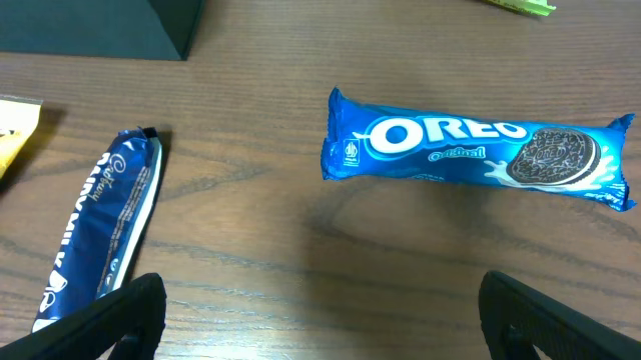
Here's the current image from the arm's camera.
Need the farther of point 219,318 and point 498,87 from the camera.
Point 498,87.

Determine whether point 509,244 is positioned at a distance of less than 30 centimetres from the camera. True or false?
True.

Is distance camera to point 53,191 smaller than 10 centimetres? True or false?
False.

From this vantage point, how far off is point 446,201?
21.3 centimetres.

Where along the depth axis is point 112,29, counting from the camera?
23.7 centimetres.

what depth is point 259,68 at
25.9 centimetres.

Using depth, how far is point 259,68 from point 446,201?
17.2 centimetres.

